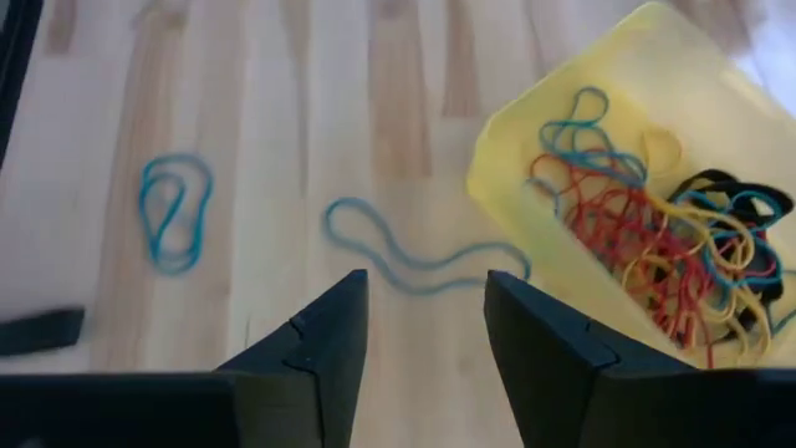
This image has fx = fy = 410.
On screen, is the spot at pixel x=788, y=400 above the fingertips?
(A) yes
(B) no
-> B
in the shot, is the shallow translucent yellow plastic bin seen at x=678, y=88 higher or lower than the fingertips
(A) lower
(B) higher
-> B
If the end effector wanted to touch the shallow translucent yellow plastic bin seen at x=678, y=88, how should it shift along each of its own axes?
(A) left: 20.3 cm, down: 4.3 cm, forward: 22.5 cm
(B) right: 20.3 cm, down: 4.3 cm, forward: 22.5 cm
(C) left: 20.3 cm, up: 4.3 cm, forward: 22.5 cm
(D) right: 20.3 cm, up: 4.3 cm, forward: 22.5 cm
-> D
